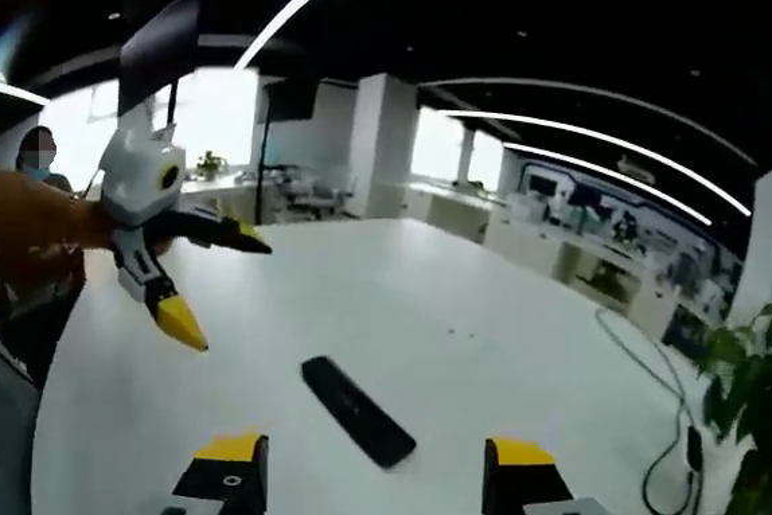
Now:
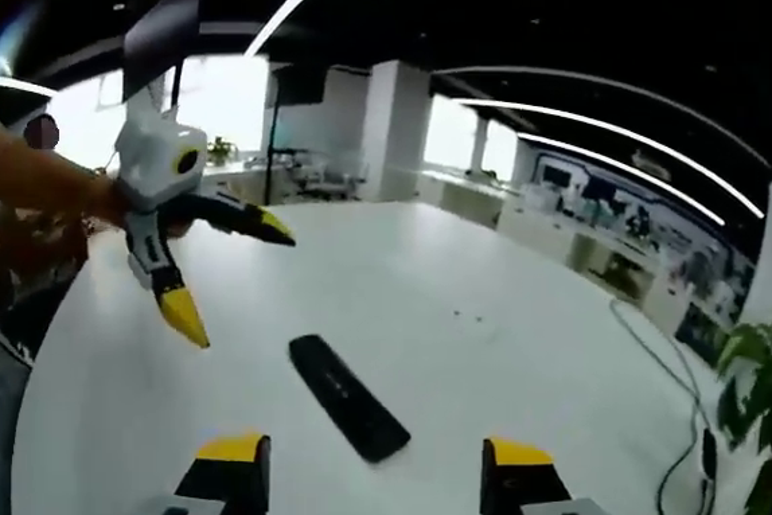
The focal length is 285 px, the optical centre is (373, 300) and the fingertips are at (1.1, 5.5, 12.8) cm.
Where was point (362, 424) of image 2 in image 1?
[370, 433]
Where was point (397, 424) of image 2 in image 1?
[403, 432]
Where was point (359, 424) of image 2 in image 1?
[368, 434]
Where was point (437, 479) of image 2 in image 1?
[443, 484]
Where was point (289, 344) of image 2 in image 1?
[302, 366]
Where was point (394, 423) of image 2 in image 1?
[400, 432]
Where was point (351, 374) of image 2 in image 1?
[358, 389]
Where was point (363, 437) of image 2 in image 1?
[372, 446]
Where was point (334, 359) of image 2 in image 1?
[343, 378]
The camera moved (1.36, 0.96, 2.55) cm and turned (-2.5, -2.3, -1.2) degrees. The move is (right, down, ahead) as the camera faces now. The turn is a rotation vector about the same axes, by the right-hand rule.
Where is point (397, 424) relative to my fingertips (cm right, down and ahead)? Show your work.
Match in image 1: (403, 432)
Lens distortion: small
Corrected for the turn = (403, 432) rotated by (2.5, 2.3, 1.2) degrees = (411, 418)
Parallax in x = 411 − 397 = 14 px
Pixels from centre = 411 − 373 = 38 px
Depth = (focal length × move right − pixels from centre × move ahead) / parallax = (285 × 1.36 − 38 × 2.55) / 14 = (387.6 − 96.9) / 14 = 290.7 / 14 = 20.8 cm
Right of the camera ≈ 1.8 cm
Down from the camera ≈ 9.7 cm
Offset = (right, down, depth) − fingertips = (1.8, 9.7, 20.8) − (1.1, 5.5, 12.8) = (0.7, 4.2, 8.0) cm
Would closing now pinch that exact spot? no
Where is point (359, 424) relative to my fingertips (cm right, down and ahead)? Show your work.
Match in image 1: (368, 434)
Lens distortion: small
Corrected for the turn = (368, 434) rotated by (2.5, 2.3, 1.2) degrees = (377, 419)
Parallax in x = 377 − 359 = 18 px
Pixels from centre = 377 − 373 = 4 px
Depth = (focal length × move right − pixels from centre × move ahead) / parallax = (285 × 1.36 − 4 × 2.55) / 18 = (387.6 − 10.2) / 18 = 377.4 / 18 = 21.0 cm
Right of the camera ≈ -1.1 cm
Down from the camera ≈ 9.7 cm
Offset = (right, down, depth) − fingertips = (-1.1, 9.7, 21.0) − (1.1, 5.5, 12.8) = (-2.2, 4.2, 8.2) cm
Would closing now pinch that exact spot? no
